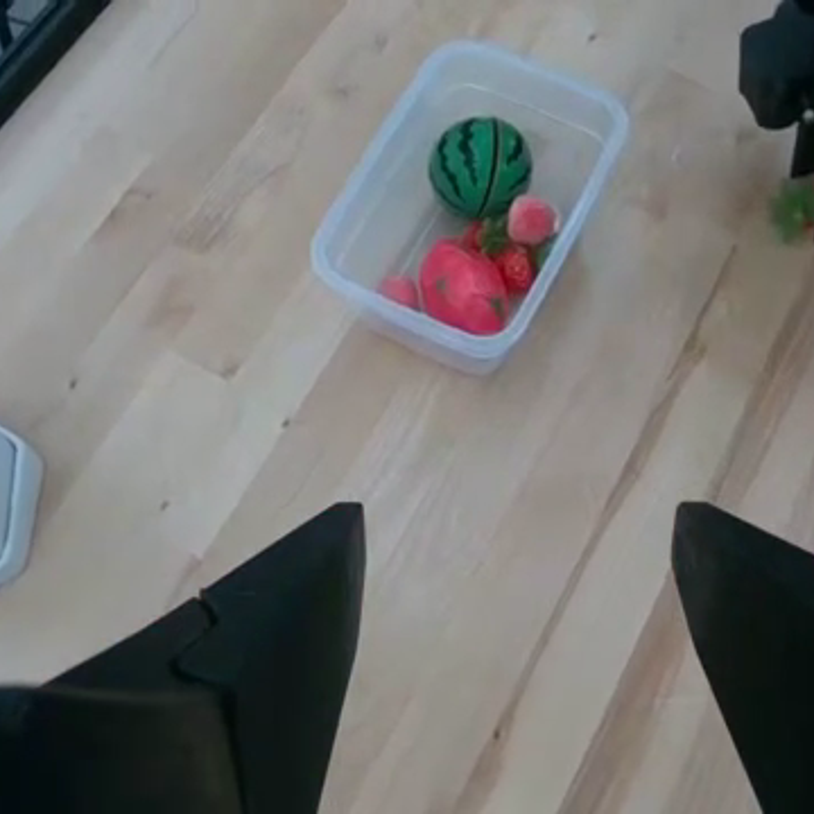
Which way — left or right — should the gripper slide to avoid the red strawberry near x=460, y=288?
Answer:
Right
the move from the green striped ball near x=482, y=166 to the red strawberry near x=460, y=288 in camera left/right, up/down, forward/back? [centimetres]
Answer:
1.3 cm to the left; 7.3 cm down; 1.4 cm back
